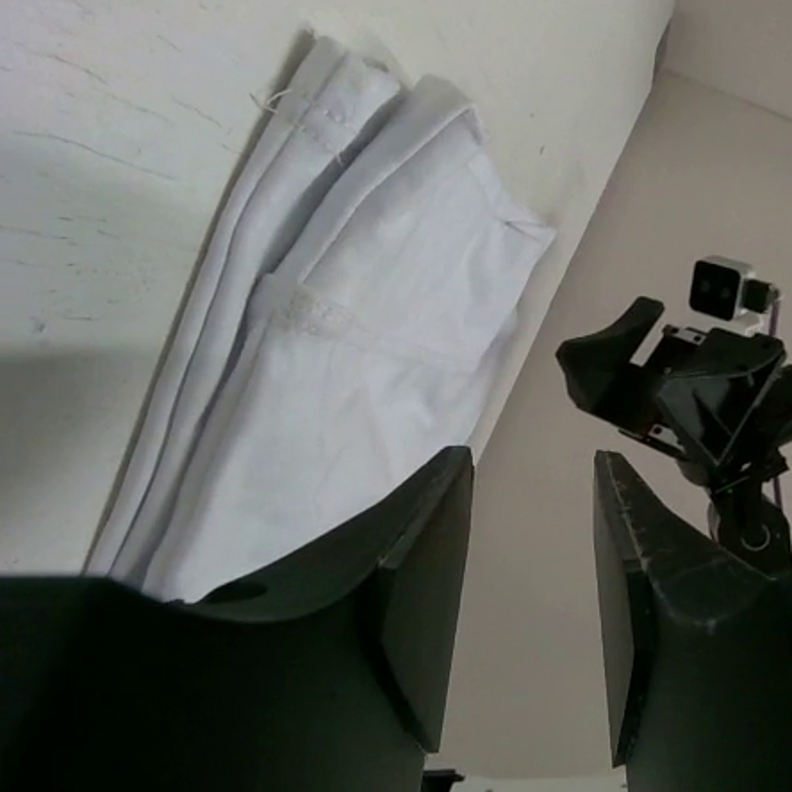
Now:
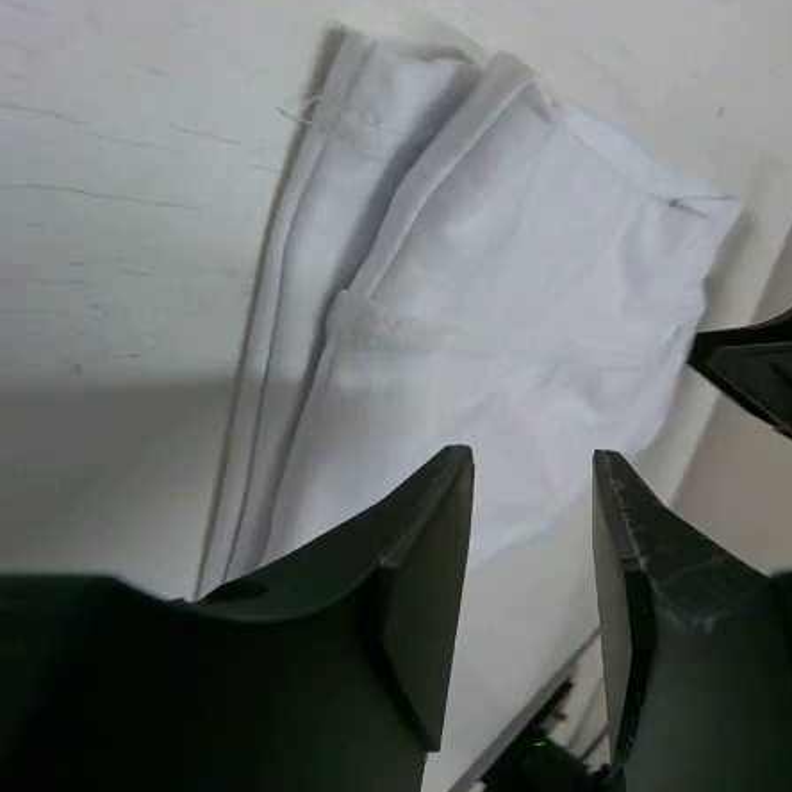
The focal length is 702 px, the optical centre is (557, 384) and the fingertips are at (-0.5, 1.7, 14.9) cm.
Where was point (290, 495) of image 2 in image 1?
[201, 474]
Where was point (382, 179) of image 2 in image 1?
[322, 173]
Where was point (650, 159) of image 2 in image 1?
[500, 184]
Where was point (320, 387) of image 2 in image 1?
[245, 366]
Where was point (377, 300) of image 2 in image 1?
[310, 285]
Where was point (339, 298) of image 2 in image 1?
[266, 281]
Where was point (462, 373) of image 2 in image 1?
[347, 366]
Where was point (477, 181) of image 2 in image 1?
[411, 185]
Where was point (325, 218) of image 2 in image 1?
[276, 203]
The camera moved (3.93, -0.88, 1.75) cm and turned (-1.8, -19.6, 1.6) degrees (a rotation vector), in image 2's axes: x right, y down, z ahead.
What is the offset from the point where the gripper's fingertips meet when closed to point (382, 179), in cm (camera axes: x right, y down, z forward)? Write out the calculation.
Same point in image 1: (322, 173)
Lens distortion: small
Without the rotation = (322, 173) rotated by (1.8, 19.6, -1.6) degrees = (564, 164)
Disparity in x = 564 − 382 = 182 px
Pixels from centre = 564 − 557 = 7 px
Depth = (focal length × move right − pixels from centre × move ahead) / disparity = (702 × 3.93 − 7 × 1.75) / 182 = (2758.86 − 12.25) / 182 = 2746.61 / 182 = 15.1 cm
Right of the camera = (x − centre x) × depth / focal length = (382 − 557) × 15.1 / 702 = -3.8 cm
Down from the camera = (y − centre y) × depth / focal length = (179 − 384) × 15.1 / 702 = -4.4 cm
Offset = (right, down, depth) − fingertips = (-3.8, -4.4, 15.1) − (-0.5, 1.7, 14.9) = (-3.3, -6.1, 0.2) cm
Between the fingers? no
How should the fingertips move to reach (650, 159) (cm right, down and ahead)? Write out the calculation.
Same point in image 1: (500, 184)
Lens distortion: small
Without the rotation = (500, 184) rotated by (1.8, 19.6, -1.6) degrees = (739, 152)
Disparity in x = 739 − 650 = 89 px
Pixels from centre = 739 − 557 = 182 px
Depth = (focal length × move right − pixels from centre × move ahead) / disparity = (702 × 3.93 − 182 × 1.75) / 89 = (2758.86 − 318.5) / 89 = 2440.36 / 89 = 27.4 cm
Right of the camera = (x − centre x) × depth / focal length = (650 − 557) × 27.4 / 702 = 3.6 cm
Down from the camera = (y − centre y) × depth / focal length = (159 − 384) × 27.4 / 702 = -8.8 cm
Offset = (right, down, depth) − fingertips = (3.6, -8.8, 27.4) − (-0.5, 1.7, 14.9) = (4.1, -10.5, 12.5) cm
Between the fingers? no
